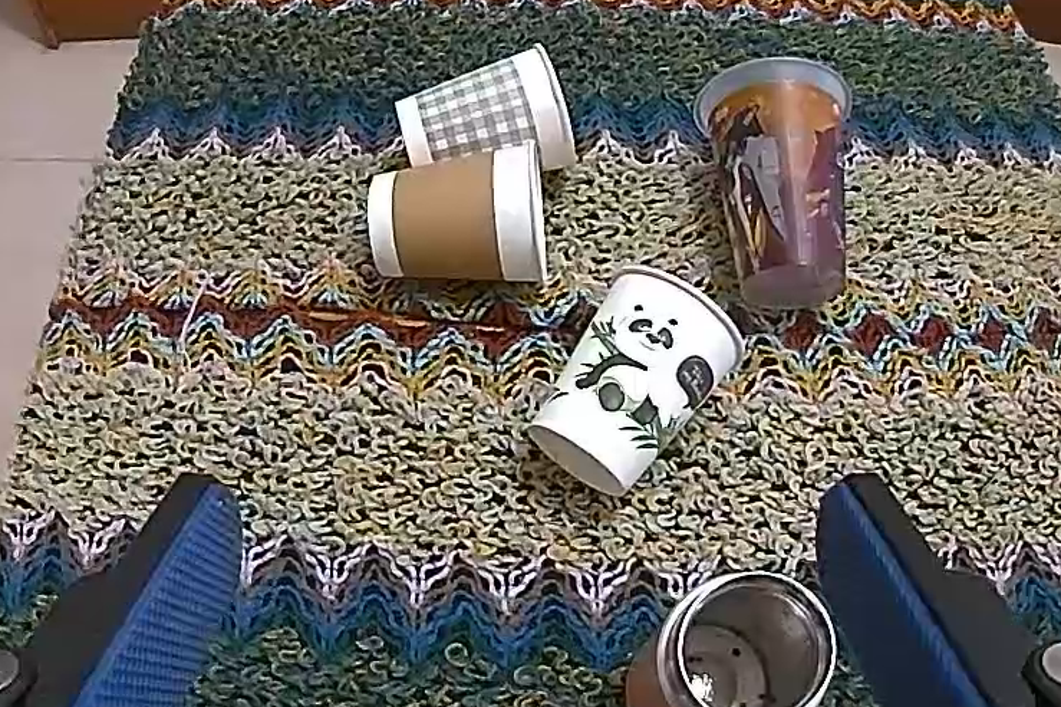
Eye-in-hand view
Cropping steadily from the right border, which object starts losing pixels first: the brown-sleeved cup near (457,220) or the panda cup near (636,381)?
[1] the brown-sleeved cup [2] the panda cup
[2]

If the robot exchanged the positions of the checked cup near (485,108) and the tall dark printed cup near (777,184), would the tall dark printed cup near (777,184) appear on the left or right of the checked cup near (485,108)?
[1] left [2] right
[1]

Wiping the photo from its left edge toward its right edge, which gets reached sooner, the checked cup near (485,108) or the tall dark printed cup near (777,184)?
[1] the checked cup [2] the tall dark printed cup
[1]

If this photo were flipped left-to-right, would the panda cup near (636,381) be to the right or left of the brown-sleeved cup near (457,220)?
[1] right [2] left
[2]

